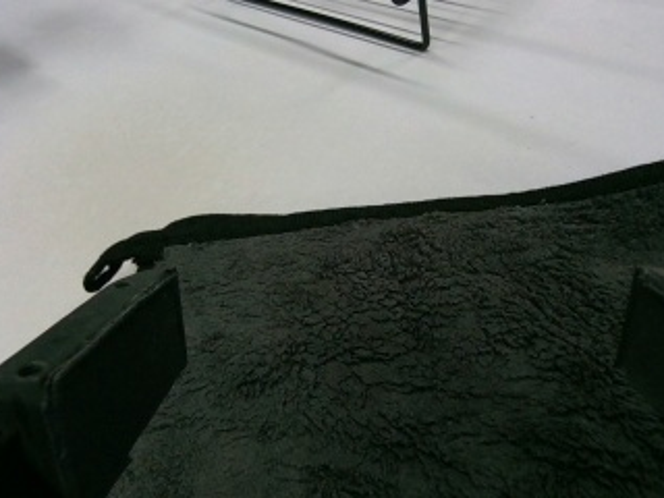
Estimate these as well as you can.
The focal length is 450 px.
Query: What's the distance to the surface at x=426, y=189 from the camera position?
Result: about 188 millimetres
Query: is the camera less than 250 millimetres away from the towel located at x=438, y=312
Yes or no?
Result: yes
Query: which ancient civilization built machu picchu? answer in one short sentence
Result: machu picchu was built by the inca.
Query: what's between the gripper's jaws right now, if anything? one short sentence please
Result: a dark, fuzzy cloth with a black edge and a small loop at its corner lies between the open jaws, but they don't seem to be clamped on it.
Query: Depth to the surface at x=461, y=86, please.
Result: about 223 millimetres
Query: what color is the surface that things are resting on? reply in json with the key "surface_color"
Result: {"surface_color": "white"}
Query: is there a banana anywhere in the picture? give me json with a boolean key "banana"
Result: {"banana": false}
